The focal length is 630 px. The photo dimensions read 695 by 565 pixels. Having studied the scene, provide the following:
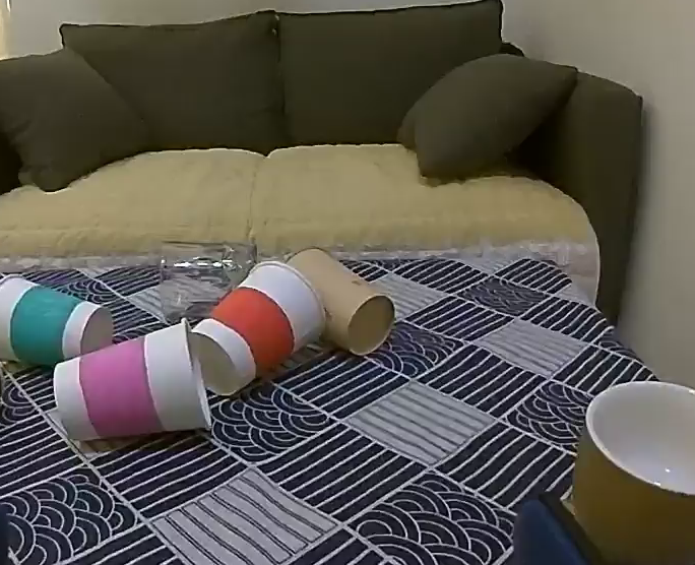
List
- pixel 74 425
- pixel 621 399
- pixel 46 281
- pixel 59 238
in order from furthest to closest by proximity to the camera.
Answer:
pixel 59 238 → pixel 46 281 → pixel 74 425 → pixel 621 399

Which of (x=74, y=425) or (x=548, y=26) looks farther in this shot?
(x=548, y=26)

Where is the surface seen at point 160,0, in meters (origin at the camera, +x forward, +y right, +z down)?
(1.490, -0.473, -0.762)

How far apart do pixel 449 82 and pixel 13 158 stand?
3.017 ft

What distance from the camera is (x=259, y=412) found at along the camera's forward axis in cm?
42.3

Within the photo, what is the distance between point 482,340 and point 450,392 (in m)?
0.084

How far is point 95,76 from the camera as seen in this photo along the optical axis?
1.253m

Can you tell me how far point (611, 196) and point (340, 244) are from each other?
0.474 meters

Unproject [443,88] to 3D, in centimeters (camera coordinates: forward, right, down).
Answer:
(121.2, 20.1, -39.0)

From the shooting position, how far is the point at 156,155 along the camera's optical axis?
1.285 m

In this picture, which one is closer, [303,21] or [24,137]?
[24,137]

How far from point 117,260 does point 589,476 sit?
879mm

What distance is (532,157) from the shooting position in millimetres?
1169

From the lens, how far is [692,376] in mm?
859

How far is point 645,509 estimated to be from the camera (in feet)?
0.822

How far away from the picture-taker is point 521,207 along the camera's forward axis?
101.1cm

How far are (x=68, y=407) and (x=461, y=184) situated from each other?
0.854 m

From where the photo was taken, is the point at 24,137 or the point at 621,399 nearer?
the point at 621,399

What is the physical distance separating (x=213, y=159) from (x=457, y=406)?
1.003 m

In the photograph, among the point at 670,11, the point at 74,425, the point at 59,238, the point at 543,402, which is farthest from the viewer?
the point at 59,238

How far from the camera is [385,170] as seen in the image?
3.797ft

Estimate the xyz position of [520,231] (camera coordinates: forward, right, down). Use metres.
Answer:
(0.990, 0.283, -0.085)

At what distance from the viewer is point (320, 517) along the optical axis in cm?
32.2
